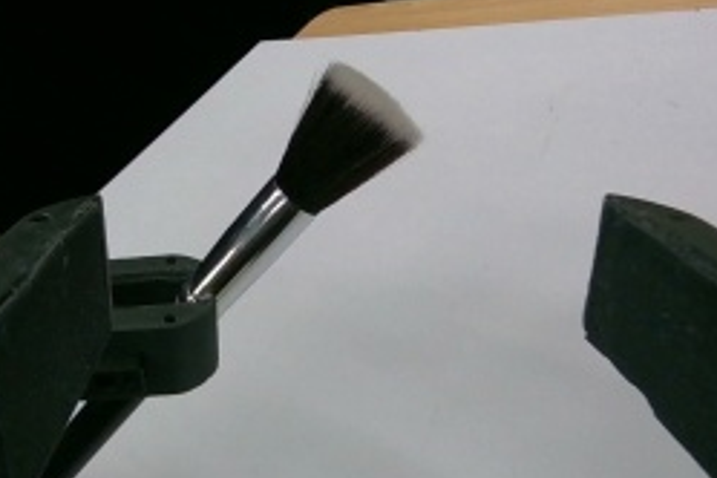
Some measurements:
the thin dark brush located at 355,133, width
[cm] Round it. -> 2 cm wide.
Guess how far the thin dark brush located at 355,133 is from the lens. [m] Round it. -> About 0.13 m from the camera.
